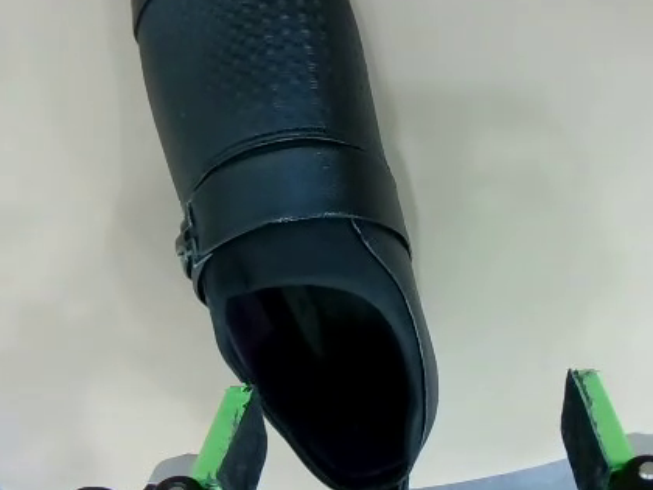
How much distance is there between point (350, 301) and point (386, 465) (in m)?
0.066

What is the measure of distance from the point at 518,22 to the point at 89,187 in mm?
211

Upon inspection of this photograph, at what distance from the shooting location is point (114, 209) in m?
0.261

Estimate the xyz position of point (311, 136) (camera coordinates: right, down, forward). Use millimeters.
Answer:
(-4, -31, 161)

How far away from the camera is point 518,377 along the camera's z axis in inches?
11.35

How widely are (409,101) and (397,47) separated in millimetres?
24

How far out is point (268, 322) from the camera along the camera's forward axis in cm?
18.8

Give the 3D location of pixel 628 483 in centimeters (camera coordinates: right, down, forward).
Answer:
(5.2, 4.2, 8.2)

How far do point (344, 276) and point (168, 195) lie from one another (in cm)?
13.3

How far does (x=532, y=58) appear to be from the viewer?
0.219m

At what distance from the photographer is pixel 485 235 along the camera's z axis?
10.02 inches

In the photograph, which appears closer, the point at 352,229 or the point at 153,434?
the point at 352,229

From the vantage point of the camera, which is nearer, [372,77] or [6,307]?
[372,77]

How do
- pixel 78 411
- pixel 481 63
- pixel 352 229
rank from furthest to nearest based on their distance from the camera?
1. pixel 78 411
2. pixel 481 63
3. pixel 352 229

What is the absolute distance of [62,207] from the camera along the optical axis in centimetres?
26.3

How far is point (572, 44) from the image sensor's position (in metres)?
0.214

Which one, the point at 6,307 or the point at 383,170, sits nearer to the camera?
the point at 383,170

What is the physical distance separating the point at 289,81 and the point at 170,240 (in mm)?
130

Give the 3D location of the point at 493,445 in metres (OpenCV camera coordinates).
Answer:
(0.098, 0.121, 0.311)

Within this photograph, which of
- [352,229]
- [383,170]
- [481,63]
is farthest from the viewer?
[481,63]

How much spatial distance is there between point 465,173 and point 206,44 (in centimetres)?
12.8

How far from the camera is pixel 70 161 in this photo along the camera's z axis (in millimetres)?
252

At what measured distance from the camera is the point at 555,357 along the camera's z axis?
0.282 metres
